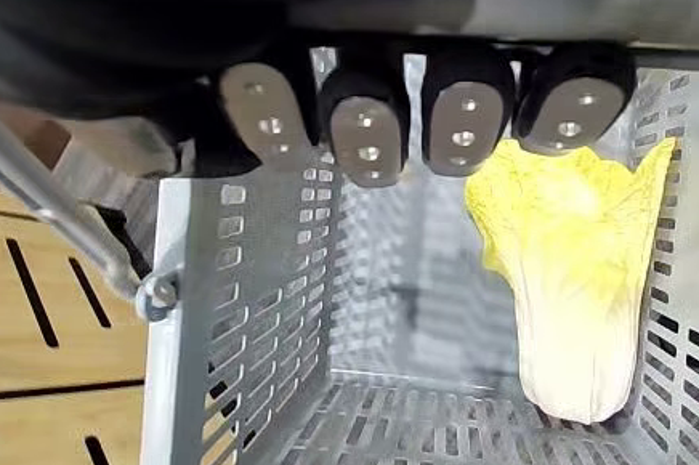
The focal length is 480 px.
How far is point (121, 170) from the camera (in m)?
0.09
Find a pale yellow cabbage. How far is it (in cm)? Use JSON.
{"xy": [573, 279], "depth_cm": 27.9}
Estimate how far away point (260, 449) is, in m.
0.24
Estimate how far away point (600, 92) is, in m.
0.07
